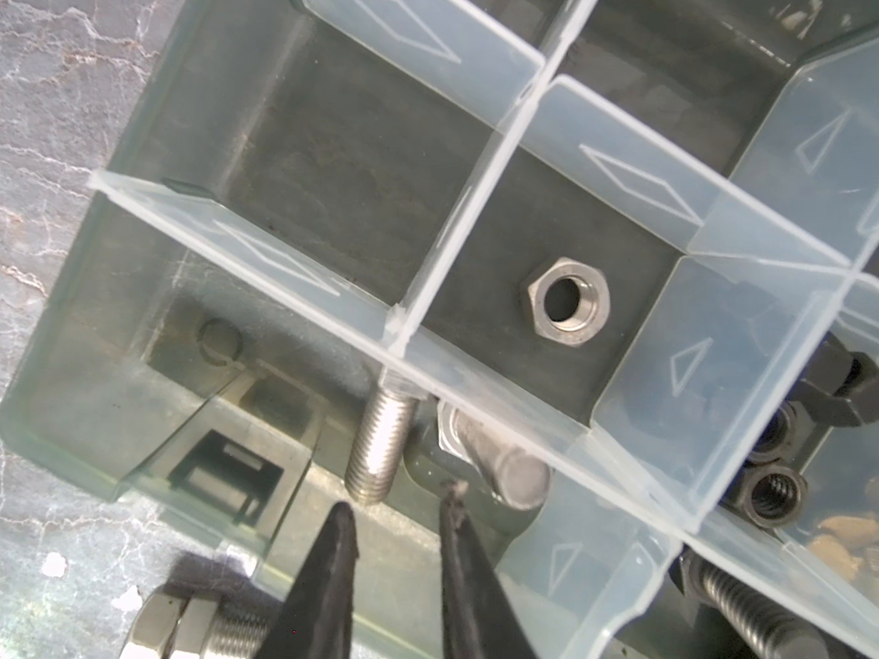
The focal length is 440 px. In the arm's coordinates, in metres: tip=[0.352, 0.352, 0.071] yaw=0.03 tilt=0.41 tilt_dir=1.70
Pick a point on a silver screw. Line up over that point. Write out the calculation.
Silver screw: at (377, 444)
Going straight down, the gripper lands at: (395, 453)
Offset right in the picture: about -0.005 m
Offset up in the picture: about 0.002 m
Picture right, in the arm's axes = (cos(yaw), sin(yaw)) = (cos(0.03), sin(0.03)) = (1.000, 0.030)
Picture up, in the arm's axes = (-sin(yaw), cos(yaw)) = (-0.030, 1.000)
Move = offset right * picture right + offset up * picture up = -0.005 * (1.000, 0.030) + 0.002 * (-0.030, 1.000) = (-0.005, 0.002) m
New position = tip + move = (0.352, 0.352) + (-0.005, 0.002) = (0.347, 0.354) m
Length of the move = sqrt((-0.005)^2 + 0.002^2) = 0.005 m
Lined up before moving (within 0.02 m)? 0.005 < 0.02, so yes
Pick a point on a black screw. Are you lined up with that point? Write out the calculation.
Black screw: at (749, 620)
Going straight down, the gripper lands at: (395, 453)
Offset right in the picture: about 0.100 m
Offset up in the picture: about -0.042 m
Picture right, in the arm's axes = (cos(yaw), sin(yaw)) = (cos(0.03), sin(0.03)) = (1.000, 0.030)
Picture up, in the arm's axes = (-sin(yaw), cos(yaw)) = (-0.030, 1.000)
Move = offset right * picture right + offset up * picture up = 0.100 * (1.000, 0.030) + (-0.042) * (-0.030, 1.000) = (0.101, -0.039) m
New position = tip + move = (0.352, 0.352) + (0.101, -0.039) = (0.453, 0.313) m
Length of the move = sqrt(0.101^2 + (-0.039)^2) = 0.108 m
Lined up (within 0.02 m)? 0.108 >= 0.02, so no
